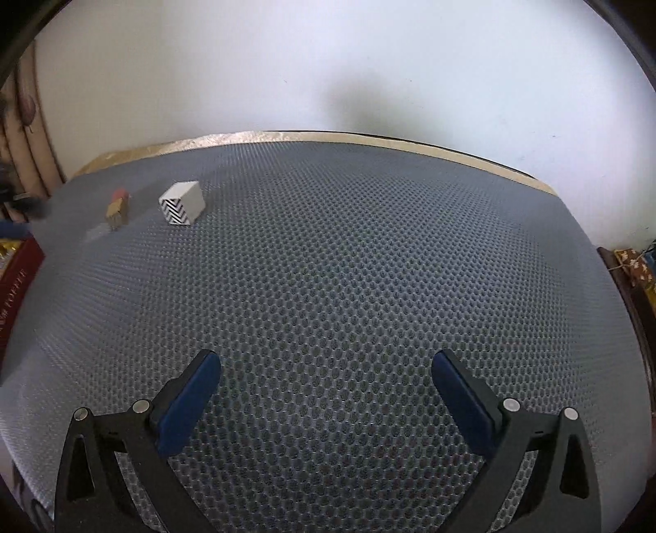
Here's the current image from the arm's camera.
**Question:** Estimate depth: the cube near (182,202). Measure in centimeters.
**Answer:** Estimated at 19.7 cm.

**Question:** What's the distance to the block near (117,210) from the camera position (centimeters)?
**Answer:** 20.9 cm.

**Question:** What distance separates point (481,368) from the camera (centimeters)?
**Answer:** Roughly 13.1 cm from the viewpoint.

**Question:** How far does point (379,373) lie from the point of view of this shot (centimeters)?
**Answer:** It's 13.5 cm away.

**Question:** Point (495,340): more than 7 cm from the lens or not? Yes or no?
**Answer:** yes

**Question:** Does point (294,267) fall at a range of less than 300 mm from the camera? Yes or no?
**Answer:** yes

